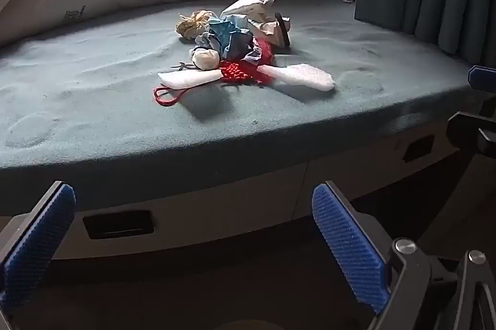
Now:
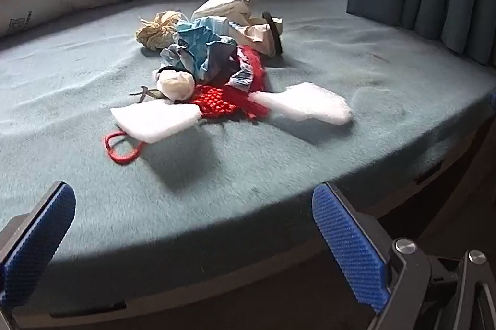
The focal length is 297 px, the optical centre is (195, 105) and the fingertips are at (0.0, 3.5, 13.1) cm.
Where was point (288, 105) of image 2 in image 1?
[286, 74]
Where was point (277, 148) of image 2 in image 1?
[274, 101]
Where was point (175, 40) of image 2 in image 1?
[207, 30]
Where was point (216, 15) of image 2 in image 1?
[238, 14]
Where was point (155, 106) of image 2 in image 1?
[190, 72]
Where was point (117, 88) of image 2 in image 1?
[161, 63]
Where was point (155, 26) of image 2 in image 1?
[191, 20]
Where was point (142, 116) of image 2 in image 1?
[181, 77]
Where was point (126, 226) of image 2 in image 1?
[167, 137]
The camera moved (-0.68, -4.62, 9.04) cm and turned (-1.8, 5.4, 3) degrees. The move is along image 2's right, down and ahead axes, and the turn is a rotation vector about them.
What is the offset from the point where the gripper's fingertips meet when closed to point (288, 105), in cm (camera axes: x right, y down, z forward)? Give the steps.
In image 1: (286, 74)
Lens distortion: small
Corrected for the turn = (286, 74) rotated by (1.8, -5.4, -3) degrees = (255, 61)
Disparity in y = 61 - 105 = -44 px
Pixels from centre = 61 - 105 = -44 px
Depth = (focal length × move down - pixels from centre × move ahead) / disparity = (297 × (-4.62) - (-44) × 9.04) / (-44) = (-1372.14 - (-397.76)) / (-44) = -974.38 / (-44) = 22.1 cm
Right of the camera ≈ 7.2 cm
Down from the camera ≈ -0.1 cm
From the fingertips = (right, down, depth) - fingertips = (7.2, -0.1, 22.1) - (0.0, 3.5, 13.1) = (7.2, -3.6, 9.0) cm
Between the fingers? no
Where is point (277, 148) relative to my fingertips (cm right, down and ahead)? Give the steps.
In image 1: (274, 101)
Lens distortion: small
Corrected for the turn = (274, 101) rotated by (1.8, -5.4, -3) degrees = (244, 89)
Disparity in y = 89 - 148 = -59 px
Pixels from centre = 89 - 105 = -16 px
Depth = (focal length × move down - pixels from centre × move ahead) / disparity = (297 × (-4.62) - (-16) × 9.04) / (-59) = (-1372.14 - (-144.64)) / (-59) = -1227.5 / (-59) = 20.8 cm
Right of the camera ≈ 5.9 cm
Down from the camera ≈ 3.1 cm
From the fingertips = (right, down, depth) - fingertips = (5.9, 3.1, 20.8) - (0.0, 3.5, 13.1) = (5.9, -0.4, 7.7) cm
Between the fingers? no
